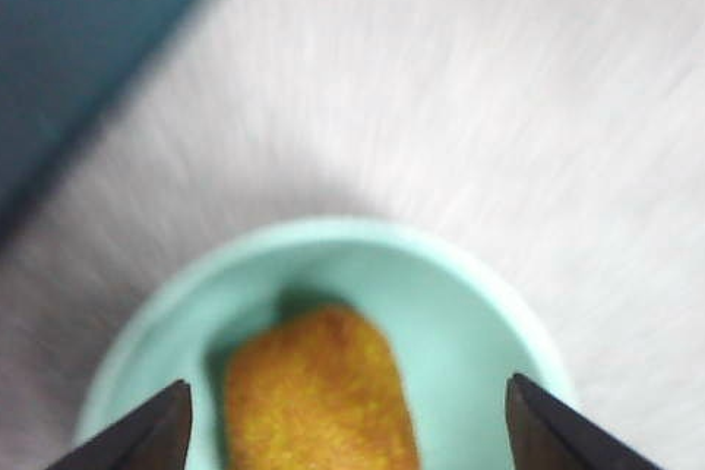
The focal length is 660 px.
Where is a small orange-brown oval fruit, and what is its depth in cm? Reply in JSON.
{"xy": [322, 441], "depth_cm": 16.6}
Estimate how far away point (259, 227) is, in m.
0.218
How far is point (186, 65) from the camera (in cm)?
22.1
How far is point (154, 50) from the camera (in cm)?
21.8
